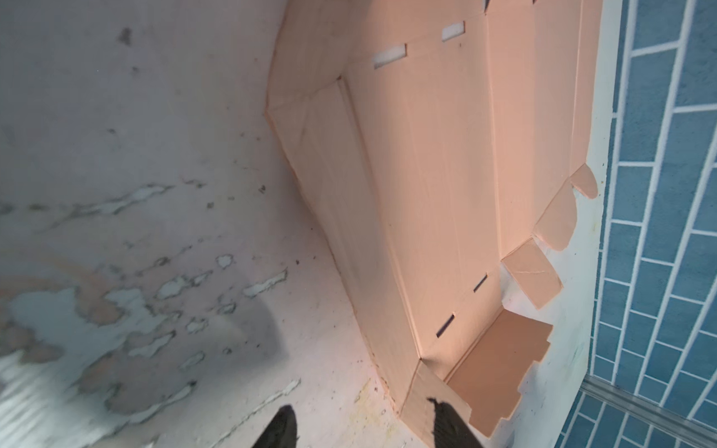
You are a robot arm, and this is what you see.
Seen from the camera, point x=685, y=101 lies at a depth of thirty-one centimetres.
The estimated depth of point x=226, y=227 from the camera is nine centimetres.
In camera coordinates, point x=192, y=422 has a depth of nine centimetres.
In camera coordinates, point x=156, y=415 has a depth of eight centimetres.
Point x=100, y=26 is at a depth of seven centimetres.
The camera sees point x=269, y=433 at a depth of seven centimetres.
